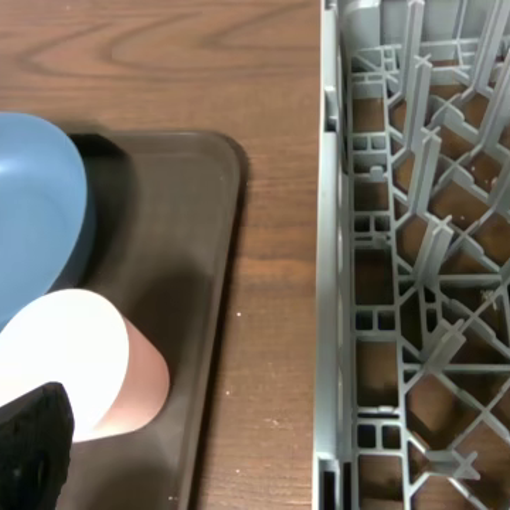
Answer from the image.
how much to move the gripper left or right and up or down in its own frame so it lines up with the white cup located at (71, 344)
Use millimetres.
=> It's 109 mm left and 65 mm down.
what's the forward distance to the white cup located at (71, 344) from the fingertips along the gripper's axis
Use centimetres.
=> 11.6 cm from the fingertips.
